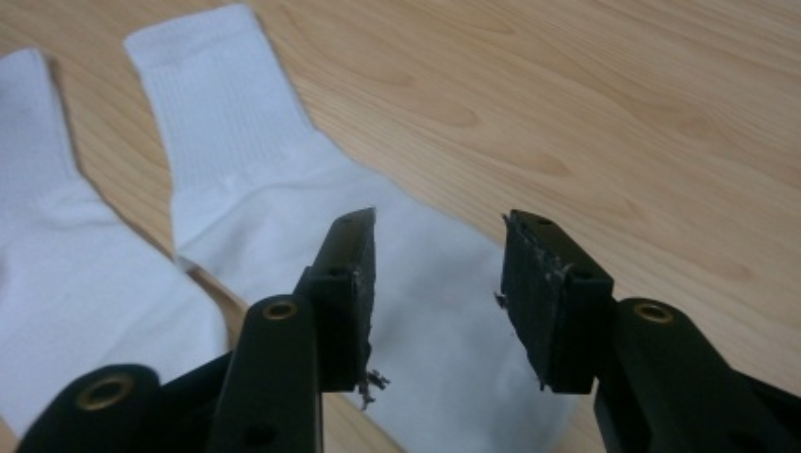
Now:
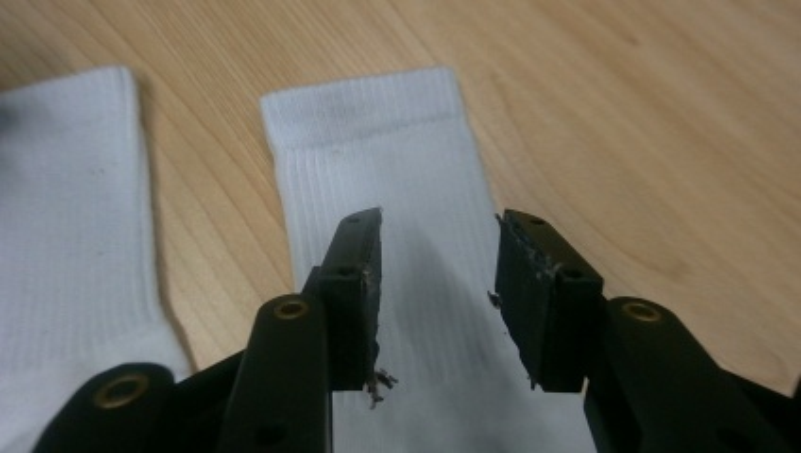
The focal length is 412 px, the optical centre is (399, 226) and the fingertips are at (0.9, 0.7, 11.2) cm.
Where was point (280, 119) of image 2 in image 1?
[138, 50]
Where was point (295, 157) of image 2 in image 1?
[153, 72]
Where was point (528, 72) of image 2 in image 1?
out of view
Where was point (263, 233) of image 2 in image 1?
[141, 121]
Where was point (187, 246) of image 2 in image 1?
[94, 142]
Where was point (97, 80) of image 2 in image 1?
[17, 59]
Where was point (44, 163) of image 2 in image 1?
out of view
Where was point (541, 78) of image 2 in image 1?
out of view
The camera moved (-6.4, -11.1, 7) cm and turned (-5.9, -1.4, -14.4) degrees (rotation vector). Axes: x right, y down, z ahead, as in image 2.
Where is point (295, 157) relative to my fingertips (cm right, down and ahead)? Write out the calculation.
Match in image 1: (153, 72)
Lens distortion: small
With the camera's turn undone = (153, 72) rotated by (5.9, 1.4, 14.4) degrees = (207, -34)
Disparity in y = -34 - 157 = -191 px
Pixels from centre = -34 - 226 = -260 px
Depth = (focal length · move down - pixels from centre · move ahead) / disparity = (412 · (-11.1) - (-260) · 7) / (-191) = (-4573.2 - (-1820)) / (-191) = -2753.2 / (-191) = 14.4 cm
Right of the camera = (x - centre x) · depth / focal length = (295 - 399) · 14.4 / 412 = -3.6 cm
Down from the camera = (y - centre y) · depth / focal length = (157 - 226) · 14.4 / 412 = -2.4 cm
Offset = (right, down, depth) - fingertips = (-3.6, -2.4, 14.4) - (0.9, 0.7, 11.2) = (-4.5, -3.1, 3.2) cm
Between the fingers? no
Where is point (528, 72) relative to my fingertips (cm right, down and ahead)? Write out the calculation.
Match in image 1: out of view, so can't triangulate
Depth ≈ 16.2 cm
Right of the camera = (x - centre x) · depth / focal length = (528 - 399) · 16.2 / 412 = 5.1 cm
Down from the camera = (y - centre y) · depth / focal length = (72 - 226) · 16.2 / 412 = -6.1 cm
Offset = (right, down, depth) - fingertips = (5.1, -6.1, 16.2) - (0.9, 0.7, 11.2) = (4.2, -6.8, 5.0) cm
Between the fingers? no
